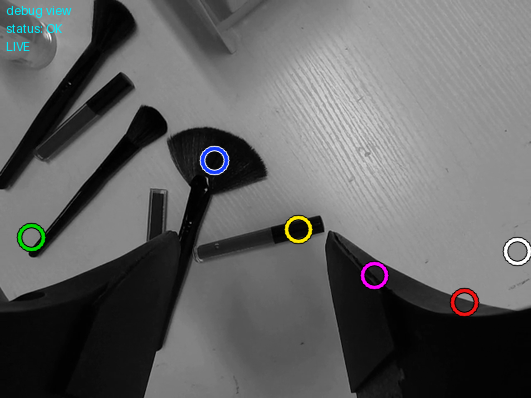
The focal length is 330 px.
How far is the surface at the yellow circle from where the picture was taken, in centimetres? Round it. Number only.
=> 24
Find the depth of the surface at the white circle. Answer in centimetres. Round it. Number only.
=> 23
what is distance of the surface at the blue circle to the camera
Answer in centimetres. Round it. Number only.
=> 25
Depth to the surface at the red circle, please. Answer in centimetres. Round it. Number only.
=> 8
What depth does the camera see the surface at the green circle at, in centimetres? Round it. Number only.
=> 29
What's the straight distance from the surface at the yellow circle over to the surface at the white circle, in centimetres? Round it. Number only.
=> 16
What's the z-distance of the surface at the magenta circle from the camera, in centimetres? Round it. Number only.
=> 10
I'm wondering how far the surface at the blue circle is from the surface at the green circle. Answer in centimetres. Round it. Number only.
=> 19
